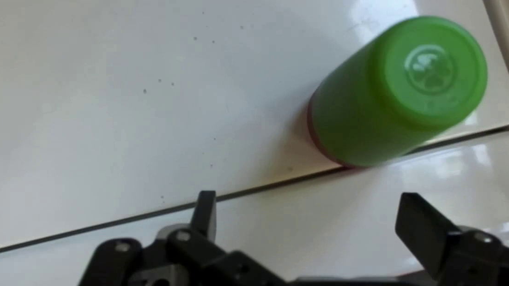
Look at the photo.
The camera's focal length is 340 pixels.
Is the width of the green cup above 1.6 inches?

yes

What's the depth to the green cup (inches)?

6.0 inches

The green cup — real length (inches)?

4.4 inches

Estimate how far the lid at [105, 138] lies from the green cup at [398, 97] in the physical scene. Use inches.

8.0 inches

